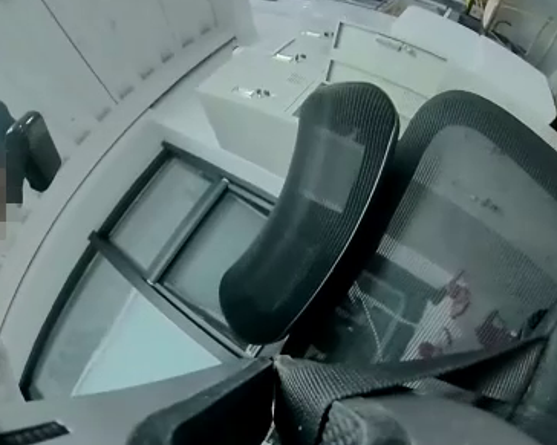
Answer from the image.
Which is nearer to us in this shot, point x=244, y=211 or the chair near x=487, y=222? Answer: The chair near x=487, y=222
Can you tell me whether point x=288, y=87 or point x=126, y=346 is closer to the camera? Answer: Point x=288, y=87
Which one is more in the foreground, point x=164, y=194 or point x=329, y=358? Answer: Point x=329, y=358
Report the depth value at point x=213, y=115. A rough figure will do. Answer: 104 cm
